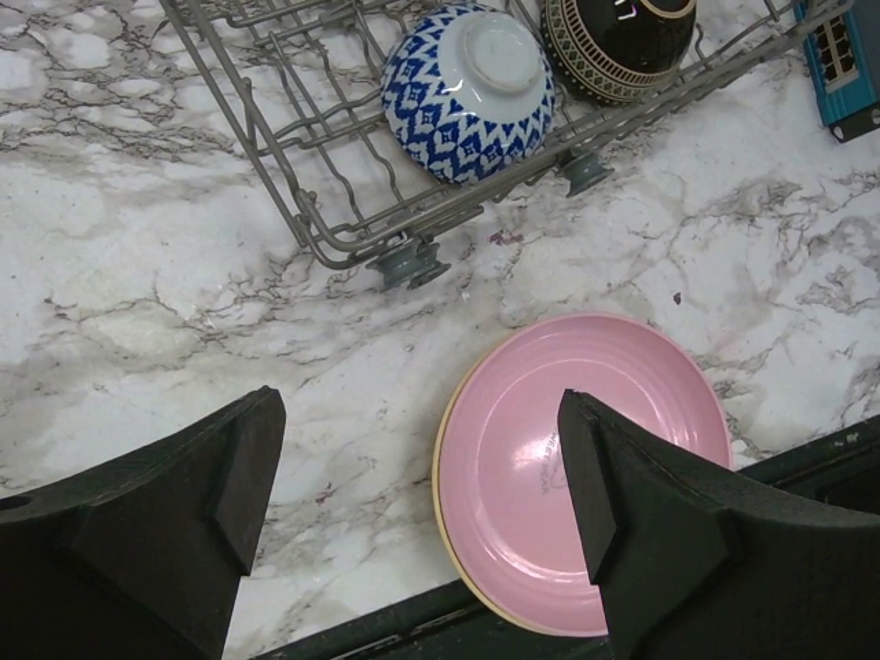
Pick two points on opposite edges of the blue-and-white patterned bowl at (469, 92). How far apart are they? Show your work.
Real size: about 10.1 cm
Edge pixels: (391, 130), (543, 51)
Size in pixels = sqrt((543 - 391)^2 + (130 - 51)^2) = 171 px
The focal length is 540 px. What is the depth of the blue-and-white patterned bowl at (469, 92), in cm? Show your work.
Distance = focal length * real size / size in pixels = 540 * 10.1 / 171 = 31.9 cm
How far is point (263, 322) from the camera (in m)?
0.32
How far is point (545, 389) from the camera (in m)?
0.35
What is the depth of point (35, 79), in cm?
29.7
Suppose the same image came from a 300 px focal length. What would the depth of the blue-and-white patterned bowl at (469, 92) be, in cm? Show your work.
Distance = focal length * real size / size in pixels = 300 * 10.1 / 171 = 17.7 cm
